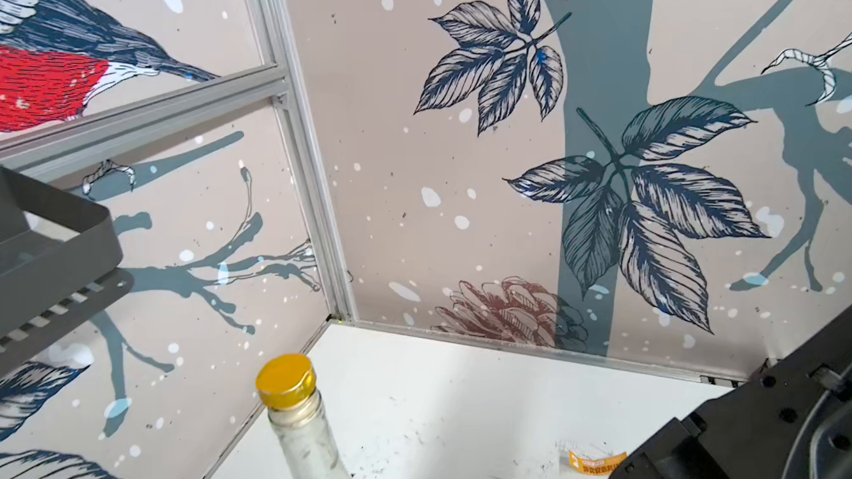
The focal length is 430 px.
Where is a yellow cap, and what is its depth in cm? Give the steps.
Pixel: (285, 378)
Opposite edges: (277, 357), (294, 405)
Apparent size = √((294 − 277)² + (405 − 357)²) = 51 px
True size ≈ 2.7 cm
Depth = focal length × true size ÷ apparent size = 430 × 2.7 ÷ 51 = 22.8 cm
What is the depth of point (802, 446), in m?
0.188
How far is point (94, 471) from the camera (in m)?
0.476
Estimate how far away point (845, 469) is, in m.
0.174
